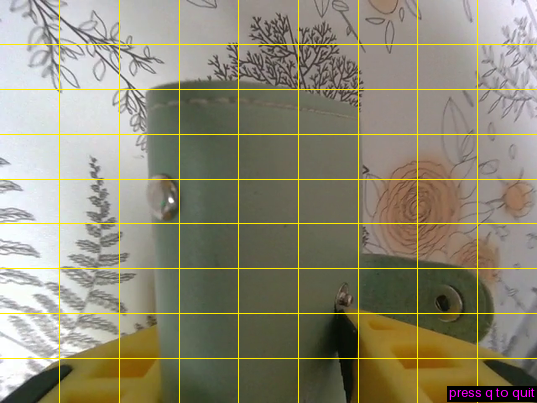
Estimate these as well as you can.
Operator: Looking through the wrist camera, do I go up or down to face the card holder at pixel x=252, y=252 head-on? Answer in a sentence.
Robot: Move up in the image.
